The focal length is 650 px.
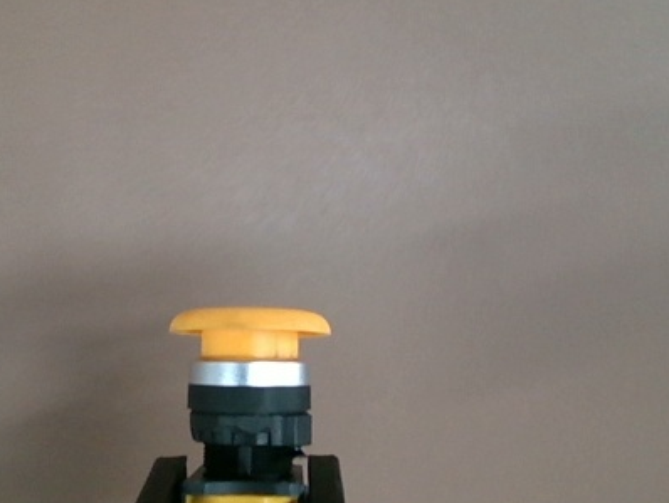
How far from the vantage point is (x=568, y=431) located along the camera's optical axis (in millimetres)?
328

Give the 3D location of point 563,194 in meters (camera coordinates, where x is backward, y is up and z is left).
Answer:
(-0.323, 0.028, -0.111)

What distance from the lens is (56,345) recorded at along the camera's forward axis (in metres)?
0.28

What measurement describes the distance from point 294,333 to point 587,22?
25.3 centimetres

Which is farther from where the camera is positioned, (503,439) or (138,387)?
(503,439)

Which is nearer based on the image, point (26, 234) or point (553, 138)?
point (26, 234)

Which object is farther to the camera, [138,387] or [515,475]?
[515,475]

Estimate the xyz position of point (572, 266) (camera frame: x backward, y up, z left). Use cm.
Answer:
(-32.5, -0.7, -11.5)

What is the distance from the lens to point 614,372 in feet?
1.09

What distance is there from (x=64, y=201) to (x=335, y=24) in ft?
0.48

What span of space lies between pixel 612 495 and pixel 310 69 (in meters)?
0.26

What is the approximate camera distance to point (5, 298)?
0.28 m

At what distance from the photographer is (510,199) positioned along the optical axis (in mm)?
318

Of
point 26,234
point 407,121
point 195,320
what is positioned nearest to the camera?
point 195,320

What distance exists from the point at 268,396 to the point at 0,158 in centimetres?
20.2

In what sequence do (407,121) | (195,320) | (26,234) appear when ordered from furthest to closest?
(407,121) → (26,234) → (195,320)

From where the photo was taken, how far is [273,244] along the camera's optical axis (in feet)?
0.97

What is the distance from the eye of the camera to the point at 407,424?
0.31m

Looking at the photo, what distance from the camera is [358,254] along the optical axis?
1.000ft

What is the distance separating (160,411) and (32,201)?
0.11 meters

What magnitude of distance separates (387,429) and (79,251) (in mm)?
164

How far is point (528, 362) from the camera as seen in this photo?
1.058ft

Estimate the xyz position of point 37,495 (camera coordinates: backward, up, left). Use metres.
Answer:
(-0.281, -0.110, 0.133)
